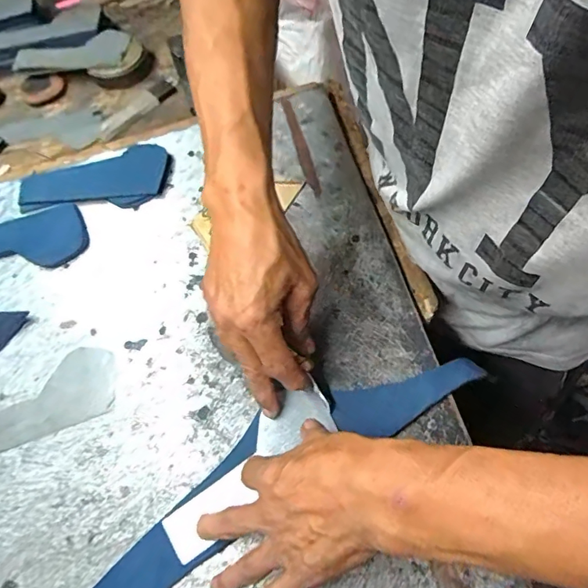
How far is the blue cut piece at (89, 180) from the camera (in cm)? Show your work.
Opposite edges: (19, 206), (171, 164)
True size ~ 16.6 cm
Apparent size = sqrt((171 - 19)**2 + (206 - 164)**2) = 158 px
Focal length ~ 460 px
Distance from the camera = focal length * true size / apparent size = 460 * 16.6 / 158 = 48.3 cm
